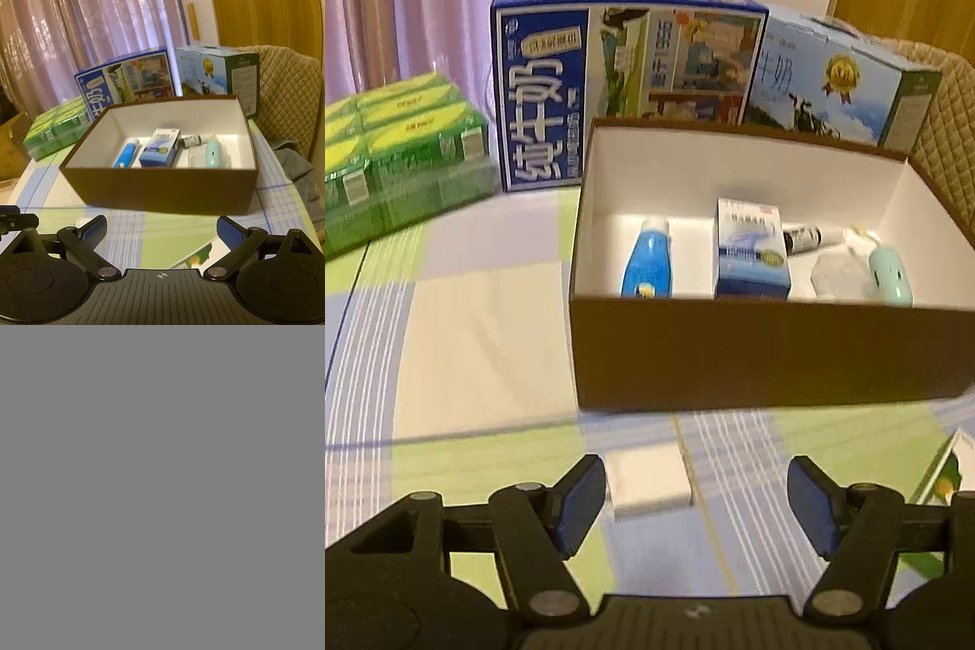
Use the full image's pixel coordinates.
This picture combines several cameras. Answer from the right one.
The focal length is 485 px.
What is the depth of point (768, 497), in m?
0.326
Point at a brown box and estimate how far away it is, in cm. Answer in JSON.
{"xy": [774, 357], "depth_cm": 31.8}
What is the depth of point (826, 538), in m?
0.104
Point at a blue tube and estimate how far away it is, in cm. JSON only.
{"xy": [648, 260], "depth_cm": 43.2}
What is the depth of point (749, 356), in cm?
31.4
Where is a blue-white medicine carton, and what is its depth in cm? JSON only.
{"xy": [751, 247], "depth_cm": 43.1}
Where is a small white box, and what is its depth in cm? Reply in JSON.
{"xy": [649, 483], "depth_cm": 29.5}
